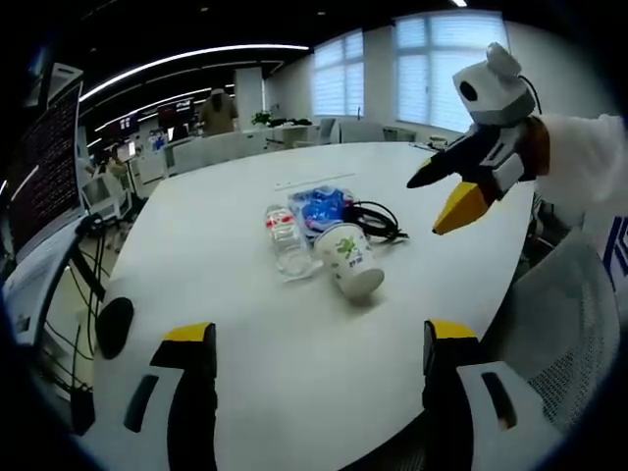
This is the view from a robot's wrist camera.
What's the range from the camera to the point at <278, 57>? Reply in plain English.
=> From where the picture was taken, the point at <278, 57> is about 153 in away.
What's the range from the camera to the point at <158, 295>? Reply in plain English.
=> From where the picture was taken, the point at <158, 295> is about 9 in away.
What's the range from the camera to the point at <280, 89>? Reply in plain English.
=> From where the picture was taken, the point at <280, 89> is about 199 in away.
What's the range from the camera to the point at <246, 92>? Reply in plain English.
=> From where the picture was taken, the point at <246, 92> is about 182 in away.
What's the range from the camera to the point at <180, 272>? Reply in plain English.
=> From where the picture was taken, the point at <180, 272> is about 11 in away.
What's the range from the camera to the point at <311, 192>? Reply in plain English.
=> From where the picture was taken, the point at <311, 192> is about 19 in away.
